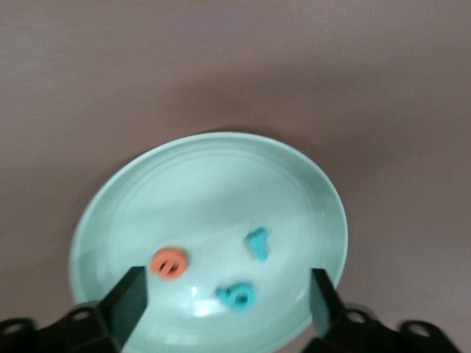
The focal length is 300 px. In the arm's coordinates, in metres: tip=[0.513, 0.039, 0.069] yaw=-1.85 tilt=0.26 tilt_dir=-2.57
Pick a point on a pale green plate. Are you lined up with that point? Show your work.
Pale green plate: at (197, 193)
Spot straight below the gripper: (217, 220)
Error right in the picture: about -0.013 m
Error up in the picture: about 0.023 m
Picture right, in the arm's axes = (cos(yaw), sin(yaw)) = (cos(-1.85), sin(-1.85)) = (-0.276, -0.961)
Picture up, in the arm's axes = (-sin(yaw), cos(yaw)) = (0.961, -0.276)
Move = error right * picture right + error up * picture up = -0.013 * (-0.276, -0.961) + 0.023 * (0.961, -0.276) = (0.026, 0.006) m
Target = tip + move = (0.513, 0.039) + (0.026, 0.006) = (0.539, 0.045) m
Length of the move = sqrt(0.026^2 + 0.006^2) = 0.027 m
Lined up (within 0.02 m)? 0.027 >= 0.02, so no
